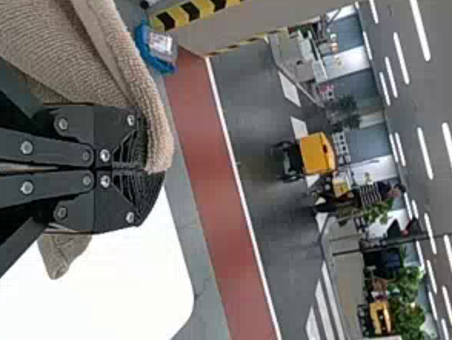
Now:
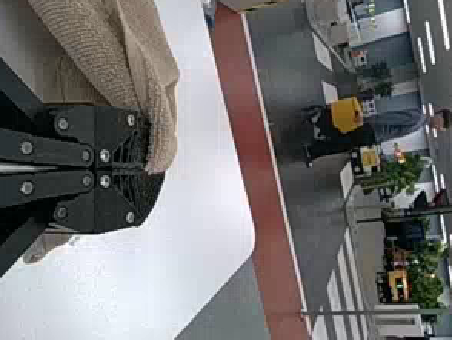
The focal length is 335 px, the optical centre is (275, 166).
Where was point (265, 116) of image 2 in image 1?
[232, 155]
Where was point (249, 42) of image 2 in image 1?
[214, 83]
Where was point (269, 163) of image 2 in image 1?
[238, 200]
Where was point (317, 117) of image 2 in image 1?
[287, 153]
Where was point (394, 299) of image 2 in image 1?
[377, 332]
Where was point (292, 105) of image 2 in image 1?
[261, 142]
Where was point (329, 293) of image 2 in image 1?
[309, 332]
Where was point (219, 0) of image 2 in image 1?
[181, 46]
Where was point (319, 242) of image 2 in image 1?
[294, 279]
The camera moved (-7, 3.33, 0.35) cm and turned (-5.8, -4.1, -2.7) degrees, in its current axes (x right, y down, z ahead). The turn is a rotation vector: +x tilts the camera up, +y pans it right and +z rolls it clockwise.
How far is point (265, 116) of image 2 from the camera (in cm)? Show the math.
Match in image 1: (232, 155)
Lens distortion: small
Corrected for the turn = (232, 155) rotated by (5.8, 4.1, 2.7) degrees = (257, 120)
Shift in x = 257 - 265 = -8 px, too small to triangulate
Estimated depth ≈ 321.6 cm
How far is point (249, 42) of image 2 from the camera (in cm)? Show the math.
Match in image 1: (214, 83)
Lens distortion: small
Corrected for the turn = (214, 83) rotated by (5.8, 4.1, 2.7) degrees = (242, 45)
Shift in x = 242 - 249 = -7 px, too small to triangulate
Estimated depth ≈ 316.9 cm
